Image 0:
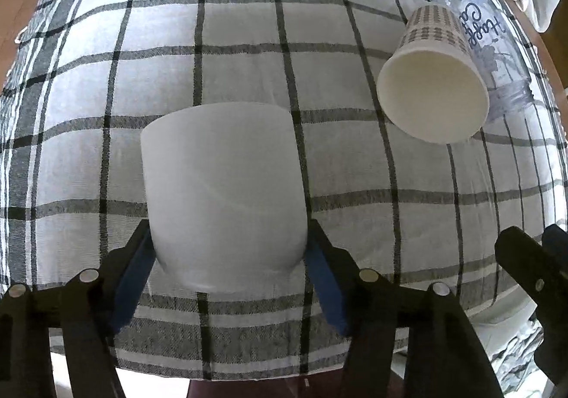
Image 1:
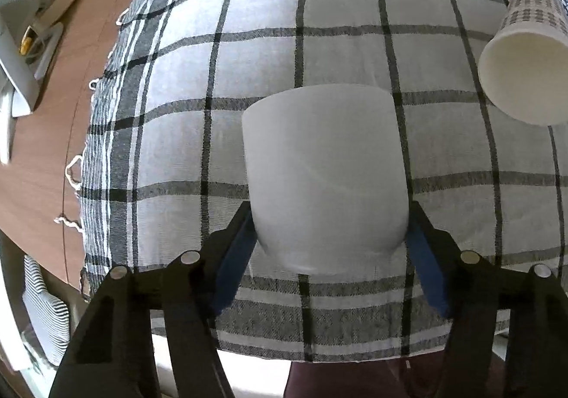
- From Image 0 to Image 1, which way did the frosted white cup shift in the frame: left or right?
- right
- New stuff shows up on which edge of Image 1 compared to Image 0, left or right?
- left
